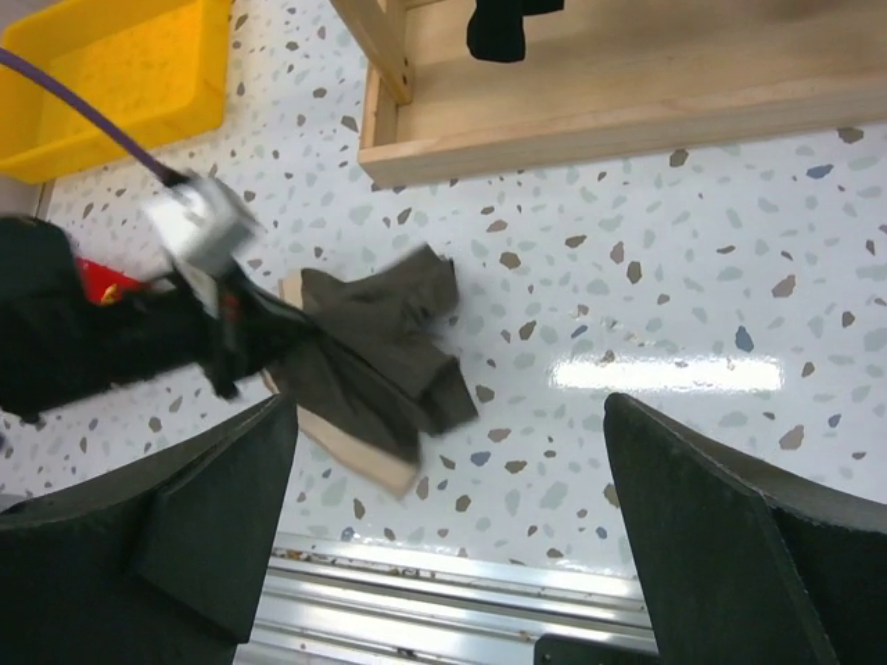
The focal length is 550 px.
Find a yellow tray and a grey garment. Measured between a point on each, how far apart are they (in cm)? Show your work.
Yellow tray: at (146, 61), depth ~ 76.0 cm
Grey garment: at (370, 373), depth ~ 47.4 cm
Difference across the image ~ 55.7 cm
Depth difference = 76.0 - 47.4 = 28.6 cm
Total distance = sqrt(difference across the image**2 + depth difference**2) = sqrt(55.7**2 + 28.6**2) = 62.6 cm
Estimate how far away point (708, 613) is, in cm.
8.7
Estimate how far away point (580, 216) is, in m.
0.502
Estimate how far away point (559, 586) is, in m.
0.438
